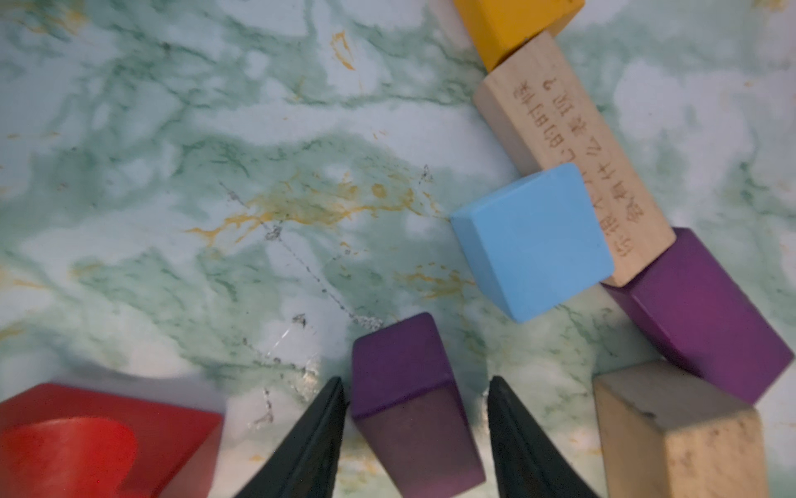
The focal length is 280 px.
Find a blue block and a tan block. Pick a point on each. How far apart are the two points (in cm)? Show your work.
Blue block: pixel (533, 241), depth: about 7.9 cm
Tan block: pixel (672, 431), depth: about 7.8 cm
Difference in the image plane: about 6.3 cm
Depth difference = 7.9 - 7.8 = 0.1 cm
Total distance = sqrt(difference in the image plane^2 + depth difference^2) = sqrt(6.3^2 + 0.1^2) = 6.3 cm
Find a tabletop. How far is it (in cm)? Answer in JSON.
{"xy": [214, 215], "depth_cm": 9.3}
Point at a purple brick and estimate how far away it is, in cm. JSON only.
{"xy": [401, 366], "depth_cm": 8.5}
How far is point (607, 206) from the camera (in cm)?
8.8
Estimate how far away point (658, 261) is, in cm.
9.1
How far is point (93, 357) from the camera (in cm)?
9.3
